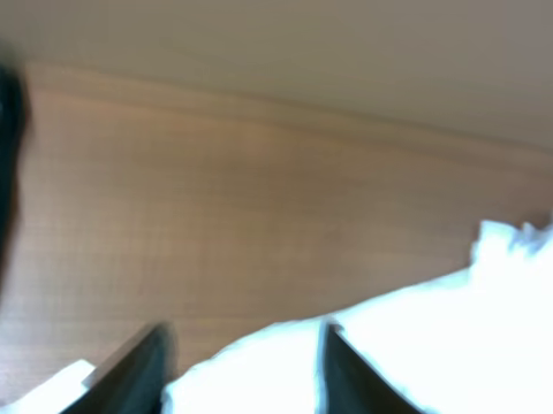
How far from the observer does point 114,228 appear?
0.999 feet

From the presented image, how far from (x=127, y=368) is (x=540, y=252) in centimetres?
48.9

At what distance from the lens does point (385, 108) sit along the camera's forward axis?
1.404ft

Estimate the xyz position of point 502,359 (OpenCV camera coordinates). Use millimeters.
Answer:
(211, 143, 364)

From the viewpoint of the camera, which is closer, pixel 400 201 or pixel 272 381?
pixel 272 381

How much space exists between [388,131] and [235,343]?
0.295 metres

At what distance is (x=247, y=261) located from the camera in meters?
0.328

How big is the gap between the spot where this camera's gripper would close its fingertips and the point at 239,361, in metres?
0.216

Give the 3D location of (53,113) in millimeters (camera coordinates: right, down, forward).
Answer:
(-207, -87, 330)

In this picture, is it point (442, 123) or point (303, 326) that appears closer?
point (303, 326)

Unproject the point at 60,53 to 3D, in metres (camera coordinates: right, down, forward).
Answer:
(-0.200, -0.143, 0.329)

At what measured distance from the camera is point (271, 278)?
32.8 centimetres

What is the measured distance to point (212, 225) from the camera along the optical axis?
13.06 inches

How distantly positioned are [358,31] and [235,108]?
0.141 m

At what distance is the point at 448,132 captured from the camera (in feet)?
1.559

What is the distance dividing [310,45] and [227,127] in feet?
0.364

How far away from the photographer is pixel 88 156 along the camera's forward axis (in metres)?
0.323

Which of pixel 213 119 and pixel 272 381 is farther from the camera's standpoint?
pixel 213 119

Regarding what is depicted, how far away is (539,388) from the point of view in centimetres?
36.3

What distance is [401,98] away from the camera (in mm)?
413

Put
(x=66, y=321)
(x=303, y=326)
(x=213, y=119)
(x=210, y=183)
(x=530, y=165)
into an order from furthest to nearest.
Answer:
(x=530, y=165) > (x=213, y=119) > (x=210, y=183) > (x=303, y=326) > (x=66, y=321)

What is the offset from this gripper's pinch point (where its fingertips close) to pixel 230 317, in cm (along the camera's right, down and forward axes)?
(-2.9, 5.7, 20.9)

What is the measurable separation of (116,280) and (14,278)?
0.244 feet

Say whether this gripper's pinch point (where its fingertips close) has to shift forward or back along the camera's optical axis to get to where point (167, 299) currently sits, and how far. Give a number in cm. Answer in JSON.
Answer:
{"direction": "forward", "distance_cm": 19.9}

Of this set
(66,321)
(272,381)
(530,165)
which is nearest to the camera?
(66,321)

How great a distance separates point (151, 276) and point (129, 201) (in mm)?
70

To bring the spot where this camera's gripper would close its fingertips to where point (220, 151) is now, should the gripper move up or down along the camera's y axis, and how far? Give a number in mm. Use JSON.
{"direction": "up", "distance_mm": 89}
